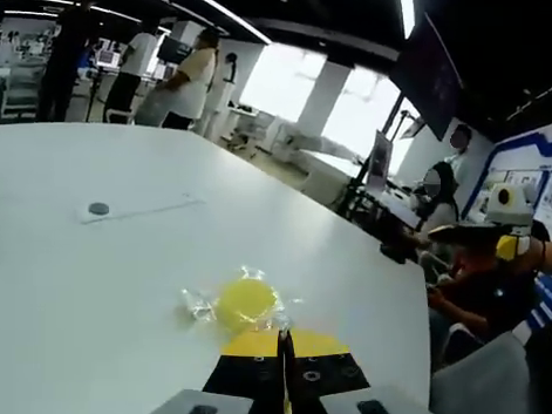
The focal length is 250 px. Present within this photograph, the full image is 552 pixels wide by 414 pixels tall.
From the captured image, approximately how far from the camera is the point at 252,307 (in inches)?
10.51

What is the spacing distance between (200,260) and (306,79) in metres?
5.489

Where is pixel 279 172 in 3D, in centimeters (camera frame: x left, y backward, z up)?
(-6.2, -445.7, 61.3)

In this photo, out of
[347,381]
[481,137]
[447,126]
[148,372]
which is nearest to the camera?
[347,381]

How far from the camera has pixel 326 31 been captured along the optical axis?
368.8 centimetres

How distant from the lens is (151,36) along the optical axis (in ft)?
6.441

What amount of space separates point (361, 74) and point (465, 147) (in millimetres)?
3448

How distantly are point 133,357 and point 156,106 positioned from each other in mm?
2025

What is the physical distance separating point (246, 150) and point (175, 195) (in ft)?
14.670

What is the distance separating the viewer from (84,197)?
1.154ft

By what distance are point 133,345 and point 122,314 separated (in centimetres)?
4.0

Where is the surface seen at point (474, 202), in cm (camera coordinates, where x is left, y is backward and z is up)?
(-343.3, -330.9, 10.7)

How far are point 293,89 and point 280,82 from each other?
387 mm

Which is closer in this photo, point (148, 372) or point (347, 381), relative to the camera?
point (347, 381)

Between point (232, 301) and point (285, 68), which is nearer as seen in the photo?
point (232, 301)

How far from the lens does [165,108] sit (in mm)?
1756

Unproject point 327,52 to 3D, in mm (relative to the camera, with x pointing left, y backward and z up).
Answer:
(-1106, -4619, 3408)

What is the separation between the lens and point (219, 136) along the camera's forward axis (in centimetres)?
462.9

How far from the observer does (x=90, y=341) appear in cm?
16.4

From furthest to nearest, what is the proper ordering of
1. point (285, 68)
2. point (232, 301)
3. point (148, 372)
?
point (285, 68)
point (232, 301)
point (148, 372)

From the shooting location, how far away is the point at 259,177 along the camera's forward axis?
0.887m

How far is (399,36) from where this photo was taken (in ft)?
9.196

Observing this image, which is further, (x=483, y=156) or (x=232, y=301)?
(x=483, y=156)
